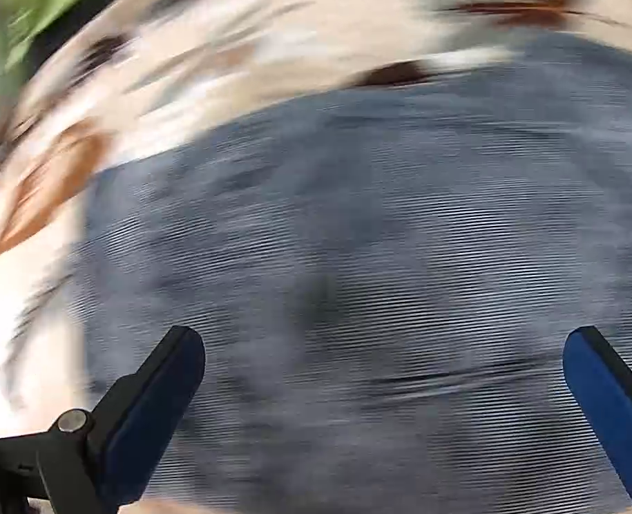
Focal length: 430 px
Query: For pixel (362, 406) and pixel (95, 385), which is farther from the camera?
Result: Pixel (95, 385).
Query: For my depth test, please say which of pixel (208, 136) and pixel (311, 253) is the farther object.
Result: Pixel (208, 136).
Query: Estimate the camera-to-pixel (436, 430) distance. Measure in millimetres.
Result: 139 mm.
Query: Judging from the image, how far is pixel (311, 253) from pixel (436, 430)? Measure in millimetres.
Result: 80 mm.
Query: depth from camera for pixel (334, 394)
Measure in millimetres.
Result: 152 mm.
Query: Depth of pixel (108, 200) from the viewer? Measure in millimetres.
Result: 204 mm.
